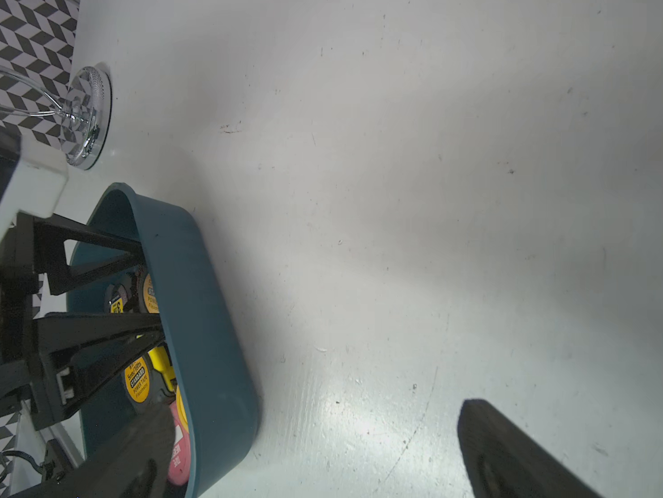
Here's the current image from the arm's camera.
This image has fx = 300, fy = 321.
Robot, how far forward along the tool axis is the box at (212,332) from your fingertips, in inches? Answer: Something like 4.3 in.
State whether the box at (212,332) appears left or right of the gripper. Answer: Easy: left.
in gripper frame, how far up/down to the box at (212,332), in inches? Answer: The gripper should go 2.9 in down.
